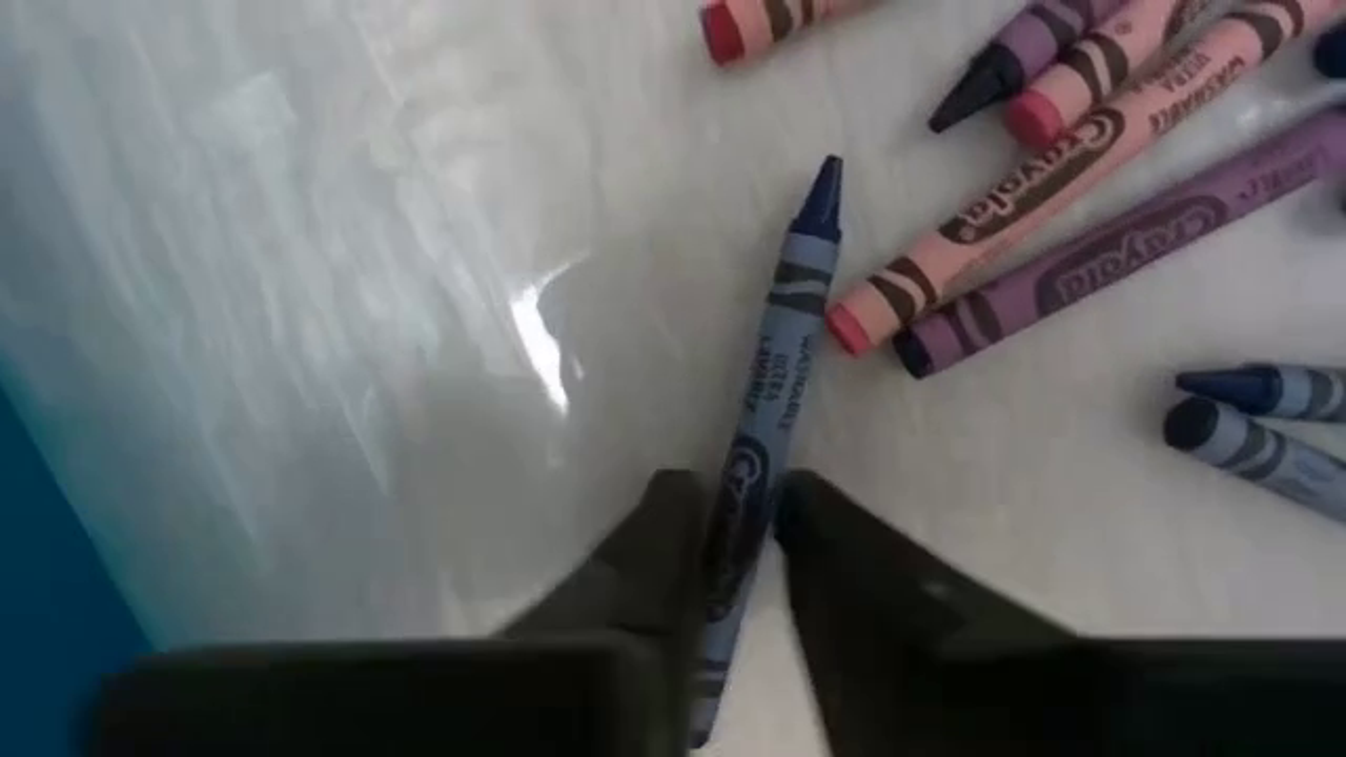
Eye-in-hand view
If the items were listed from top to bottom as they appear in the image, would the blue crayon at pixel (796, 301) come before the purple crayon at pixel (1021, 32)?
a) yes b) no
b
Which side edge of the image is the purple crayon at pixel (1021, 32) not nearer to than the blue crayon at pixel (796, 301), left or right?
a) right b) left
b
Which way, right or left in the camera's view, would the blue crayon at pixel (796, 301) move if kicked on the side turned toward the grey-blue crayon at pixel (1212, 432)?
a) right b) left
b
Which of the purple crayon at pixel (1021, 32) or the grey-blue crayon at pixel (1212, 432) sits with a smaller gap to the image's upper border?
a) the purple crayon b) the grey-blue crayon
a
